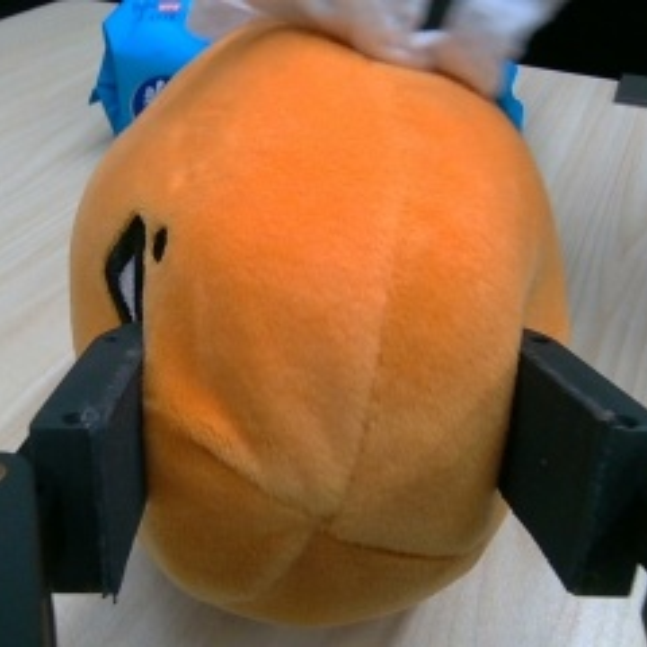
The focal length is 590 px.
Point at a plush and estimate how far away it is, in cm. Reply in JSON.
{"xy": [316, 230], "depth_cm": 7.4}
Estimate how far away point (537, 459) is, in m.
0.08
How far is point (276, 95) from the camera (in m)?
0.09
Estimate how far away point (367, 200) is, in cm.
7.6
